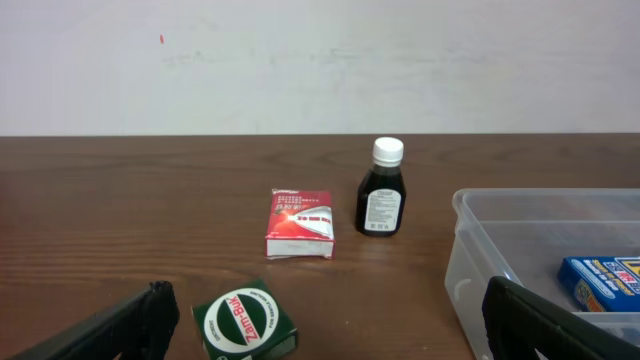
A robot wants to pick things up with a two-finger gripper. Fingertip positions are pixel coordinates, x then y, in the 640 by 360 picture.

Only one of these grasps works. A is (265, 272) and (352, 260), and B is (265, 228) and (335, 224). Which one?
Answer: B

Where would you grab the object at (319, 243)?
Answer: [[262, 228], [339, 229]]

